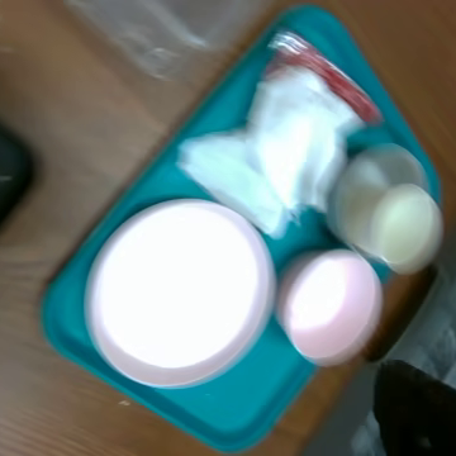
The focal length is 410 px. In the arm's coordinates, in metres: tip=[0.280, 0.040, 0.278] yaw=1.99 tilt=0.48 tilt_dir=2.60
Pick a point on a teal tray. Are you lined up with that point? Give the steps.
Teal tray: pixel (228, 411)
Going straight down, the gripper lands at: (54, 209)
Gap right in the picture ≈ 0.179 m
Gap up in the picture ≈ -0.240 m
Picture right, in the arm's axes = (cos(yaw), sin(yaw)) = (cos(1.99), sin(1.99)) = (-0.407, 0.913)
Picture up, in the arm's axes = (-sin(yaw), cos(yaw)) = (-0.913, -0.407)
Move = gap right × picture right + gap up × picture up = 0.179 × (-0.407, 0.913) + (-0.240) × (-0.913, -0.407) = (0.146, 0.261) m
New position = tip + move = (0.280, 0.040) + (0.146, 0.261) = (0.426, 0.301) m
Distance to move = √(0.146² + 0.261²) = 0.299 m
Lined up (within 0.02 m)? 0.299 ≥ 0.02, so no
